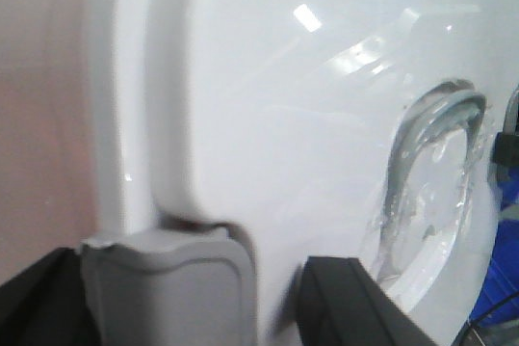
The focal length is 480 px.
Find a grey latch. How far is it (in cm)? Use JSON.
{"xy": [167, 329], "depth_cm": 8.3}
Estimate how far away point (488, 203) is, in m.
0.282
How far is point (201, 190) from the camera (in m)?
0.086
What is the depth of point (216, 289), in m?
0.089
